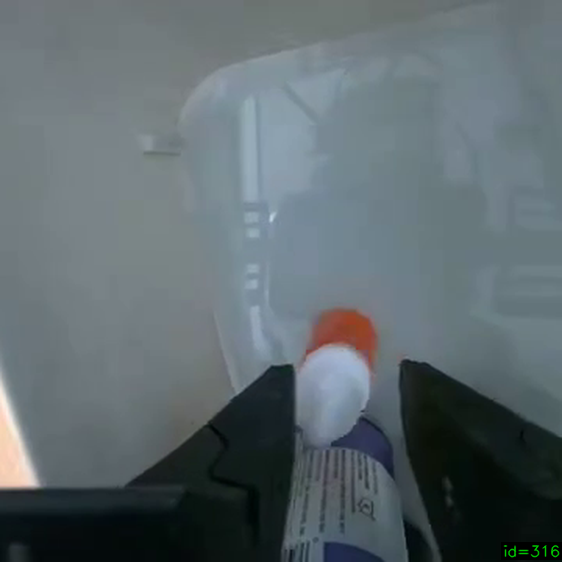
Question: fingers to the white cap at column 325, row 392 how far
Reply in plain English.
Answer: Estimated at 1.5 cm.

